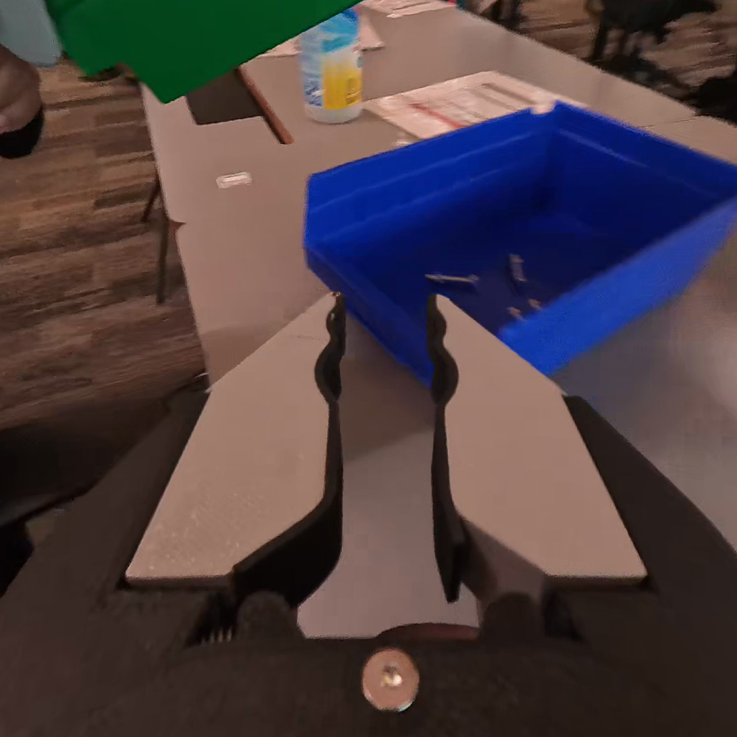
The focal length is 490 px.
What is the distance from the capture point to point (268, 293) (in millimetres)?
437

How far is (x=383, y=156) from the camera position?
390mm

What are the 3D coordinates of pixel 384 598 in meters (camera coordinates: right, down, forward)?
(0.010, 0.120, 0.264)

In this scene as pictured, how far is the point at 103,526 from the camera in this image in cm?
7.2

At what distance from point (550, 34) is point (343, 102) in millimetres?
3989

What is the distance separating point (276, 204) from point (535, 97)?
0.488 meters

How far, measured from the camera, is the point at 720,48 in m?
3.148

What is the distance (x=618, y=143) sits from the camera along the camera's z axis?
1.395 feet

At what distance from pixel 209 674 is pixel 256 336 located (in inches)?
14.19

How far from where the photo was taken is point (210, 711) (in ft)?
0.163

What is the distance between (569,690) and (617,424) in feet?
1.042

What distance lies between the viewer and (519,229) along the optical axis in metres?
0.487

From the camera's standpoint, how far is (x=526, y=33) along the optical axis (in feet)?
12.016

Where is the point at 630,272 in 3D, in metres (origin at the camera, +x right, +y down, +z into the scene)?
(0.164, -0.061, 0.293)

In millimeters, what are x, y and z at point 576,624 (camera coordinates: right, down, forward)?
(25, 31, 60)

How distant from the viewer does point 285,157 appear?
0.624 metres
